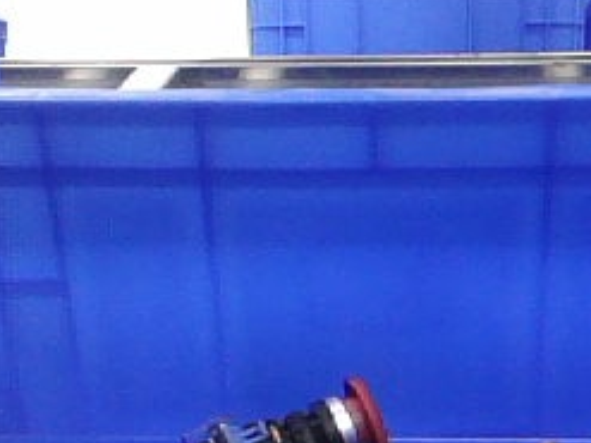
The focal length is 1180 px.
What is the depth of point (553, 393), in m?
0.517
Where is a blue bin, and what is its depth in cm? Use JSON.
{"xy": [345, 5], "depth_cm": 148.6}
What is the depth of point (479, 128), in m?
0.465
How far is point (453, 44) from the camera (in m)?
1.487
